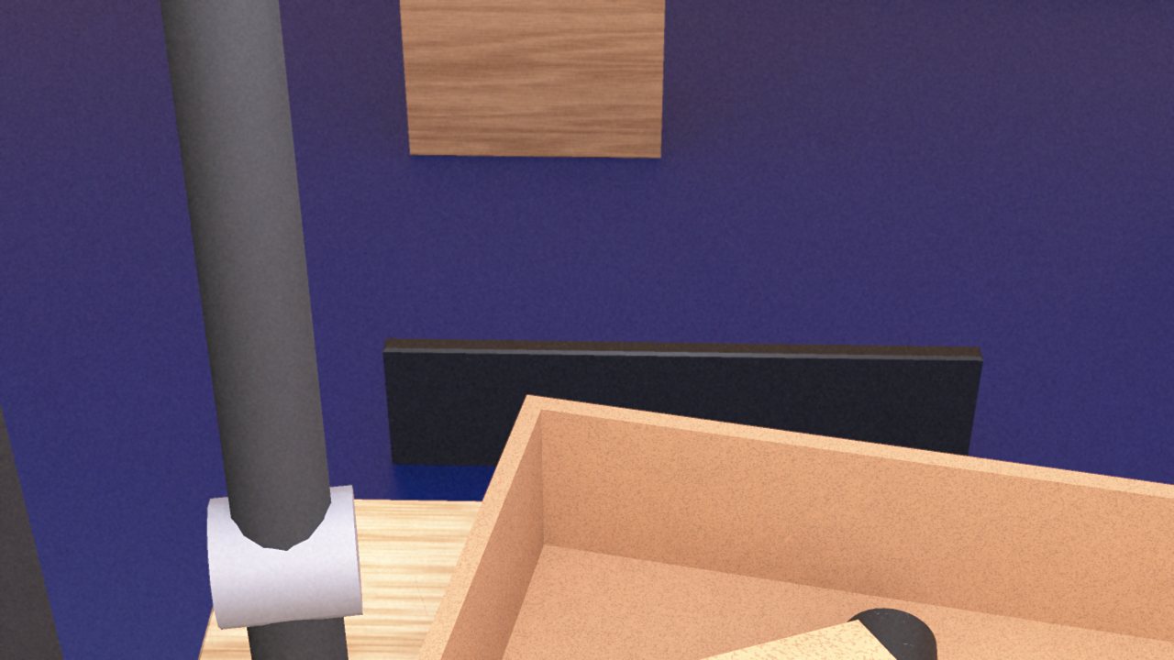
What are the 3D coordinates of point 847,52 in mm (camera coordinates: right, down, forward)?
(534, -567, 3604)

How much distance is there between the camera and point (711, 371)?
2425mm

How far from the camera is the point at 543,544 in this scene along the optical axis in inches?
47.07

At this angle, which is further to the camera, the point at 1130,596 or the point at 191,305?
the point at 191,305

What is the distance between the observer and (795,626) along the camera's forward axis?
113.4 centimetres

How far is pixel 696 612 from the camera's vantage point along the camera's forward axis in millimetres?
1145

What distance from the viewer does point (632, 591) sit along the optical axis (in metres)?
1.160

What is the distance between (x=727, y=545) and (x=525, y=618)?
14.1 centimetres

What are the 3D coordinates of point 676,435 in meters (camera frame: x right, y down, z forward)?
(0.057, 0.067, 1.117)

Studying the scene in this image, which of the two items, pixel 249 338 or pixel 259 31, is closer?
pixel 259 31

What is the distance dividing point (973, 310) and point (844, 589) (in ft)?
5.802

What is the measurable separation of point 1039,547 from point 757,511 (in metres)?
0.178

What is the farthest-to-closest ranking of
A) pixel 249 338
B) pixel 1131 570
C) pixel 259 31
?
pixel 1131 570 > pixel 249 338 > pixel 259 31

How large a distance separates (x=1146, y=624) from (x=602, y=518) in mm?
355

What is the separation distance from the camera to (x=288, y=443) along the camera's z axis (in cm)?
85.1

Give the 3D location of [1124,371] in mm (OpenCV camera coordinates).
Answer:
(831, 64, 2721)

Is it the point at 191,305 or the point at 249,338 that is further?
the point at 191,305

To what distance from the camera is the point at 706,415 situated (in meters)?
2.470

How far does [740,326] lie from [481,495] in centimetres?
56.8

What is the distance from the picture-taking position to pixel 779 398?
2449 millimetres

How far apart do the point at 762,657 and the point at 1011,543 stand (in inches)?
10.34

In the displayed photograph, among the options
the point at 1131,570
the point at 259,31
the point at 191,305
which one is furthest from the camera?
the point at 191,305

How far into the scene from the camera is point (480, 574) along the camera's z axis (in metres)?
1.019
